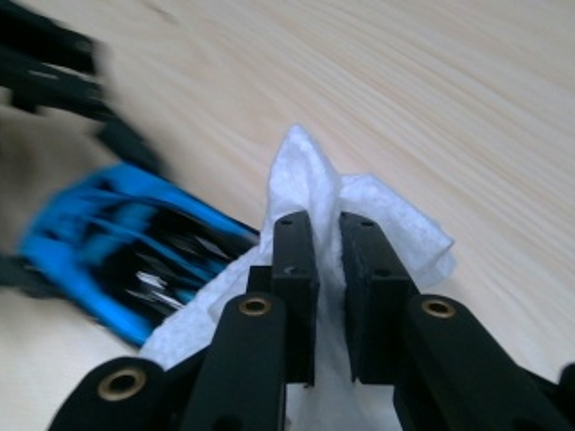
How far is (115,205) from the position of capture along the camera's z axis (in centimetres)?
16.6

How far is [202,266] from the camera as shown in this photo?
151mm

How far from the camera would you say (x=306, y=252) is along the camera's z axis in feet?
0.257

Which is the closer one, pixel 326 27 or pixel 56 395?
pixel 56 395

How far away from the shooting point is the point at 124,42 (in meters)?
0.279

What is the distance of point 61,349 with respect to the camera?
15.7cm

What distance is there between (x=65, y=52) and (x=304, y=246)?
0.509ft

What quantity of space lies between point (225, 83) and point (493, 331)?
20.0 centimetres

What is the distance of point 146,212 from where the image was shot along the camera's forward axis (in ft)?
0.537

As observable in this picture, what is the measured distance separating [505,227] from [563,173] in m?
0.049

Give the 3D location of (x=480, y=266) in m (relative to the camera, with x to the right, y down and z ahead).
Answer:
(0.084, 0.022, 0.171)

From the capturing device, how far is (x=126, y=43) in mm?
277

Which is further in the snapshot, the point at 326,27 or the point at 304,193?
the point at 326,27

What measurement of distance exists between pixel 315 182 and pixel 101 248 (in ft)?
0.337

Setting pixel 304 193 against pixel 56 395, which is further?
pixel 56 395

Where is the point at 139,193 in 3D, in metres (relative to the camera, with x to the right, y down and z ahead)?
(-0.065, -0.010, 0.170)

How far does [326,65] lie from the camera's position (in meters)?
0.253

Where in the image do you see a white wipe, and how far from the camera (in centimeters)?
(405, 227), 9.5 centimeters
